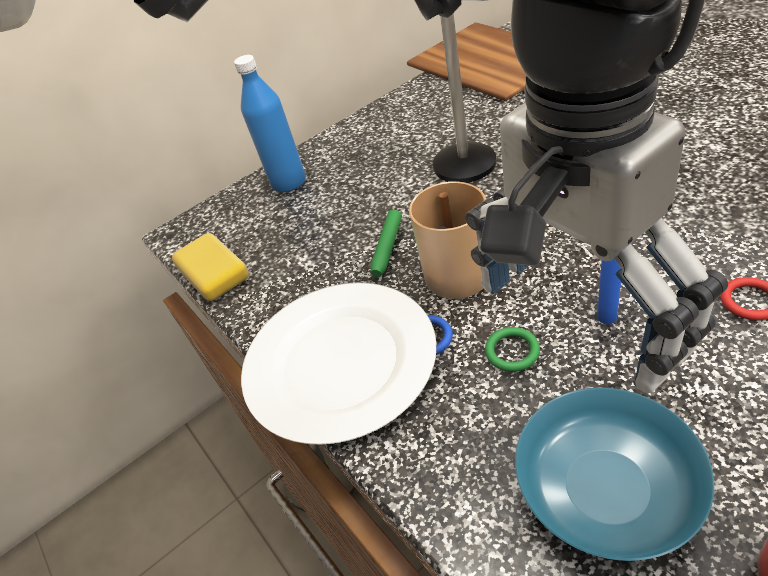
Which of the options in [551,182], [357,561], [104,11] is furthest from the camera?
[104,11]

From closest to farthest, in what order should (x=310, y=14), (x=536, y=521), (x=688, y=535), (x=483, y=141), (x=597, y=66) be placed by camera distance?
(x=597, y=66) → (x=688, y=535) → (x=536, y=521) → (x=483, y=141) → (x=310, y=14)

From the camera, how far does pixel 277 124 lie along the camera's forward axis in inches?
40.26

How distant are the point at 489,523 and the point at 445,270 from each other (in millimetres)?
322

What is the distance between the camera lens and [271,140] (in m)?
1.03

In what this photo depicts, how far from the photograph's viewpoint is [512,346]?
0.77 metres

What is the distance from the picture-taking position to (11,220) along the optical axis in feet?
4.38

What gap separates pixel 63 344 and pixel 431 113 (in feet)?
3.57

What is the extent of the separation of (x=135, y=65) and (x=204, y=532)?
1.20 meters

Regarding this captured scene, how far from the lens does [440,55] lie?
4.428 ft

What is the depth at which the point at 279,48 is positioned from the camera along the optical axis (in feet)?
5.05

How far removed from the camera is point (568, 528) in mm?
591

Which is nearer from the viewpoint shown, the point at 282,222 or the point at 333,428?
the point at 333,428

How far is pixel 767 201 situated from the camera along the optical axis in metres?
0.86

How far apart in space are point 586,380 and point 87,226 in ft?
3.99

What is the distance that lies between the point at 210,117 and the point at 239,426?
3.063 feet

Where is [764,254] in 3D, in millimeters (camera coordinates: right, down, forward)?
(498, -44, 799)

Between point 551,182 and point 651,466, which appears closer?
point 551,182

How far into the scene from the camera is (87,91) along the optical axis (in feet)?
4.30

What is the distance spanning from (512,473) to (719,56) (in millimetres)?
945

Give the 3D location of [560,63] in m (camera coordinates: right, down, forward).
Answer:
(0.080, -0.101, 0.275)

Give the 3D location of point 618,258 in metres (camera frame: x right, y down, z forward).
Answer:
(0.130, -0.016, 0.337)

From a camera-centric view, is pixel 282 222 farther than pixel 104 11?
No
